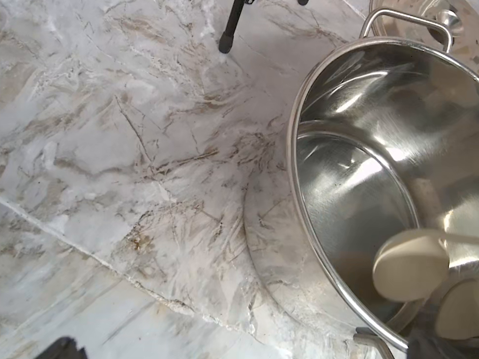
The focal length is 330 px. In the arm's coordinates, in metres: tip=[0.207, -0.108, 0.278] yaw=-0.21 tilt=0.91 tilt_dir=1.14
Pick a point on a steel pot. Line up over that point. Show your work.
Steel pot: at (408, 149)
Spot straight below the gripper: (174, 327)
Gap right in the picture: about 0.275 m
Gap up in the picture: about 0.195 m
Picture right, in the arm's axes = (cos(yaw), sin(yaw)) = (cos(-0.21), sin(-0.21)) = (0.978, -0.208)
Picture up, in the arm's axes = (-sin(yaw), cos(yaw)) = (0.208, 0.978)
Move = gap right * picture right + gap up * picture up = 0.275 * (0.978, -0.208) + 0.195 * (0.208, 0.978) = (0.310, 0.134) m
New position = tip + move = (0.207, -0.108) + (0.310, 0.134) = (0.517, 0.026) m
Length of the move = sqrt(0.310^2 + 0.134^2) = 0.338 m
Lined up already (within 0.02 m)? 0.338 >= 0.02, so no
